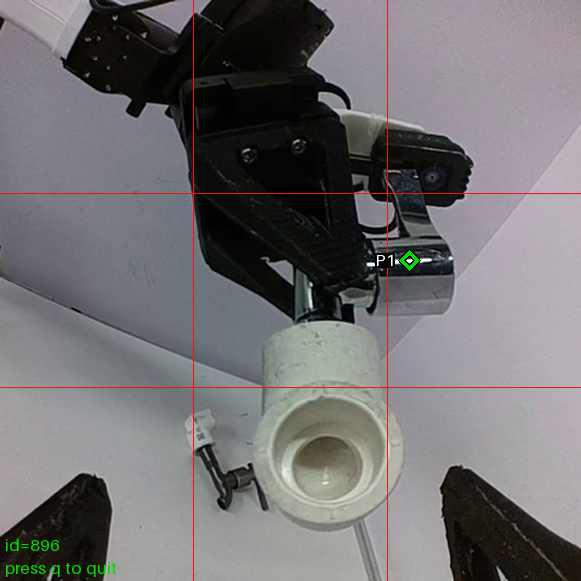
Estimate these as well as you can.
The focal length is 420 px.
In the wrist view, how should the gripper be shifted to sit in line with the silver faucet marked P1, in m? Go 0.045 metres to the right and 0.036 metres up.
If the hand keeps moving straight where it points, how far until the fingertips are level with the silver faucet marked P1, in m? Roughly 0.067 metres.
